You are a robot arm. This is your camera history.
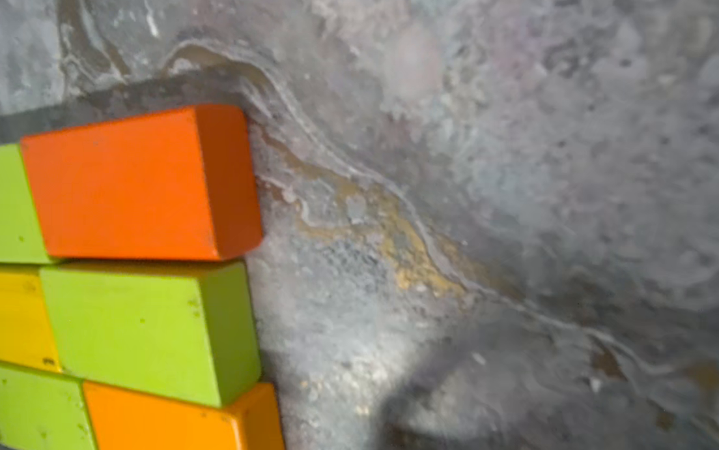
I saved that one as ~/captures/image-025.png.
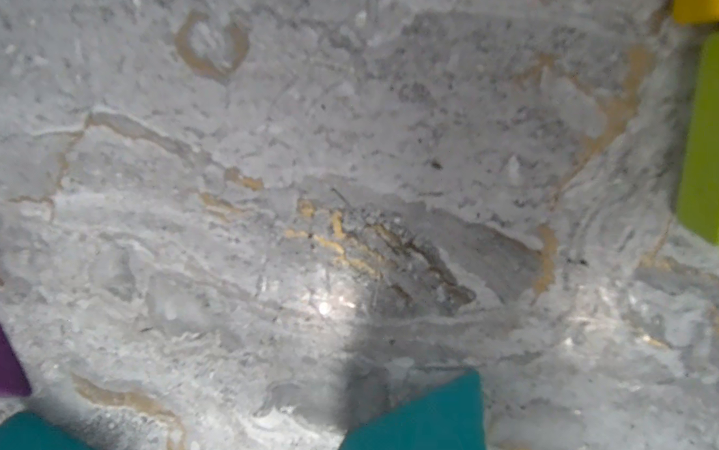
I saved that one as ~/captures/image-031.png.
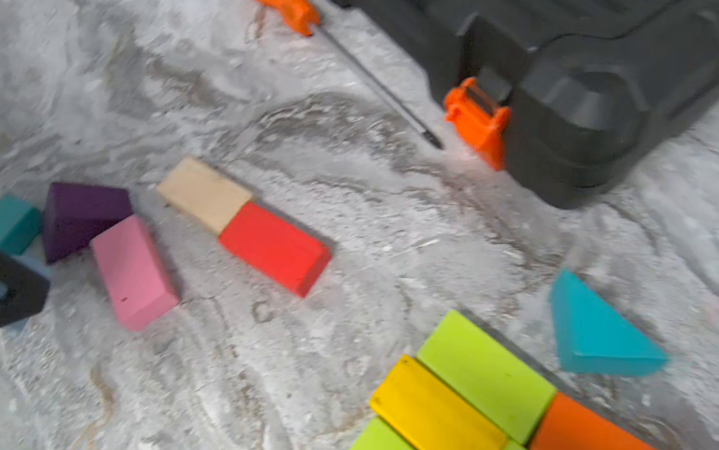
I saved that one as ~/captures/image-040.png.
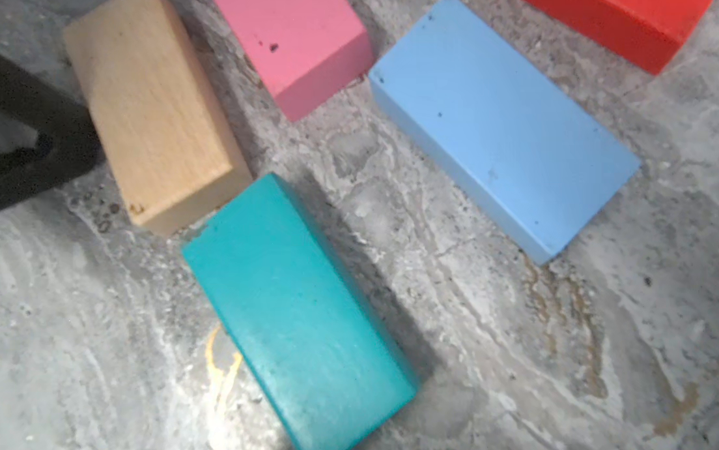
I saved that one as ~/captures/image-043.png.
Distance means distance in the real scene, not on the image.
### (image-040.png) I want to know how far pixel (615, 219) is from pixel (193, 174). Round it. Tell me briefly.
Looks like 26 cm.

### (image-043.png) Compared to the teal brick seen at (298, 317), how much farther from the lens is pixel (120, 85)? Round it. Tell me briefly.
The gap is 3 cm.

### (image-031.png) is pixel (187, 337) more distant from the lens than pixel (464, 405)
yes

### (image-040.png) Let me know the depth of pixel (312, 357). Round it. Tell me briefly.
Depth: 23 cm.

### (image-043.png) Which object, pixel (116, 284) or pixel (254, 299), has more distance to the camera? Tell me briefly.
Pixel (116, 284) is further.

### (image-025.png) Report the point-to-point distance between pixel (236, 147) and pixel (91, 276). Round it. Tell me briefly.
Just about 5 cm.

